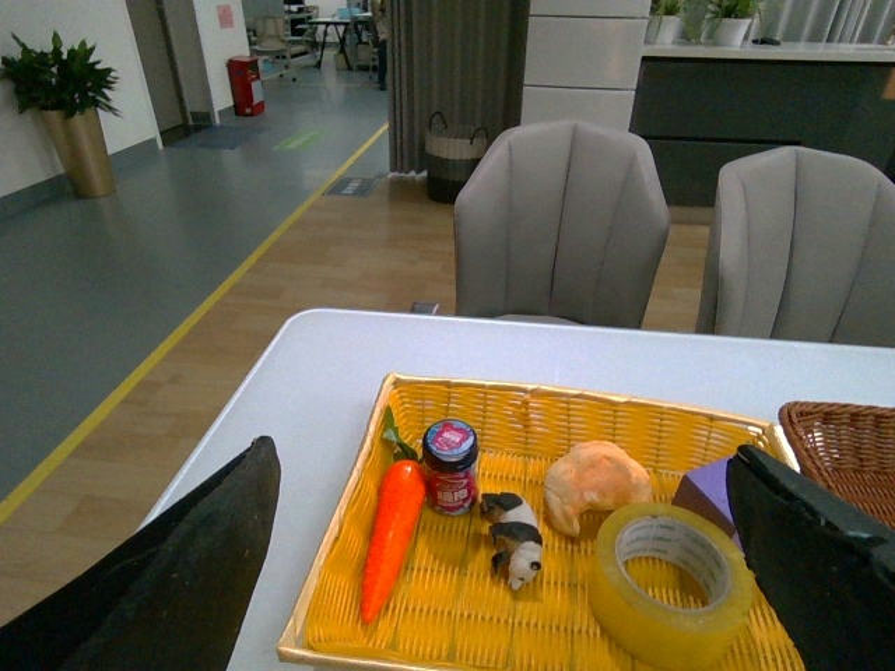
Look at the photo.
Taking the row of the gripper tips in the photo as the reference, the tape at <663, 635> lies below it.
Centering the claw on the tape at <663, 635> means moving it 13.6 centimetres to the right and 28.3 centimetres down.
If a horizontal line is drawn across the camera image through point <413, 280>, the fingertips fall below it.
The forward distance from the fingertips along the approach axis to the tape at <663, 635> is 14.4 centimetres.
